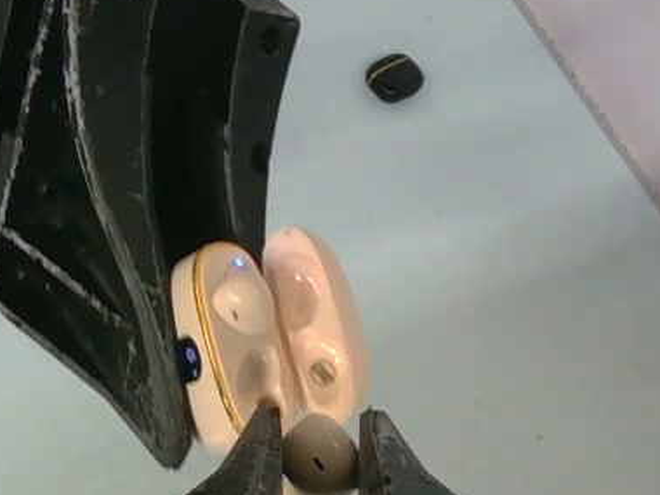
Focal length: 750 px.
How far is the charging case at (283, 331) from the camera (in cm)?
19.2
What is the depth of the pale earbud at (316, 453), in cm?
14.6
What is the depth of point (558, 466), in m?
0.59
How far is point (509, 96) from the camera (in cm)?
75.2
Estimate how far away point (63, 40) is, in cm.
17.1
